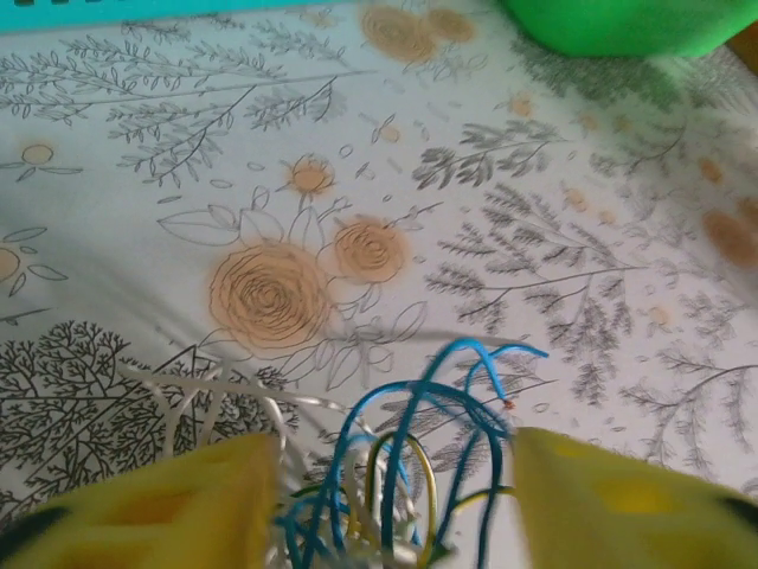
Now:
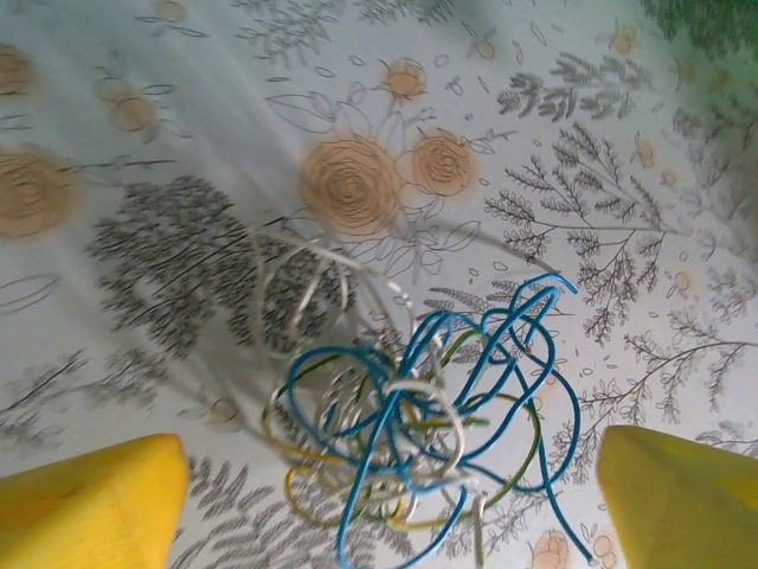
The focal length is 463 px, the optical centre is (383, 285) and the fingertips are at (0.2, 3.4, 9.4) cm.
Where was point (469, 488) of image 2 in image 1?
out of view
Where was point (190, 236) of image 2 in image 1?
[74, 393]
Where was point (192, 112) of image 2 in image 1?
[68, 250]
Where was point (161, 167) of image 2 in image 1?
[32, 319]
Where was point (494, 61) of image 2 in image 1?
[400, 142]
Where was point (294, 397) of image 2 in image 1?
out of view
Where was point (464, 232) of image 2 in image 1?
[411, 317]
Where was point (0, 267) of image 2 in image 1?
out of view
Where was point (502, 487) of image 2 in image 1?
out of view
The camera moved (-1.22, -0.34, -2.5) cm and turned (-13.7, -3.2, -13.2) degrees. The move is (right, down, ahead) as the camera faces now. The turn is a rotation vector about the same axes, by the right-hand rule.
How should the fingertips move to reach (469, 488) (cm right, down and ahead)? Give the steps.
Match in image 1: out of view, so can't triangulate
Estimated depth ≈ 17.0 cm
Right of the camera = (x − centre x) × depth ÷ focal length = (469 − 383) × 17.0 ÷ 463 = 3.2 cm
Down from the camera = (y − centre y) × depth ÷ focal length = (488 − 285) × 17.0 ÷ 463 = 7.5 cm
From the fingertips = (right, down, depth) − fingertips = (3.2, 7.5, 17.0) − (0.2, 3.4, 9.4) = (3.0, 4.1, 7.6) cm
Between the fingers? no
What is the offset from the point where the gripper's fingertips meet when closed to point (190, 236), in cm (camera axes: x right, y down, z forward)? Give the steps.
Match in image 1: (74, 393)
Lens distortion: small
Without the rotation = (74, 393) rotated by (13.7, 3.2, 13.2) degrees = (109, 213)
Shift in x = 109 − 190 = -81 px
Pixels from centre = 109 − 383 = -274 px
Depth = (focal length × move right − pixels from centre × move ahead) ÷ shift = (463 × (-1.22) − (-274) × (-2.5)) ÷ (-81) = (-564.86 − 685) ÷ (-81) = -1249.86 ÷ (-81) = 15.4 cm
Right of the camera = (x − centre x) × depth ÷ focal length = (190 − 383) × 15.4 ÷ 463 = -6.4 cm
Down from the camera = (y − centre y) × depth ÷ focal length = (236 − 285) × 15.4 ÷ 463 = -1.6 cm
From the fingertips = (right, down, depth) − fingertips = (-6.4, -1.6, 15.4) − (0.2, 3.4, 9.4) = (-6.6, -5.0, 6.0) cm
Between the fingers? no
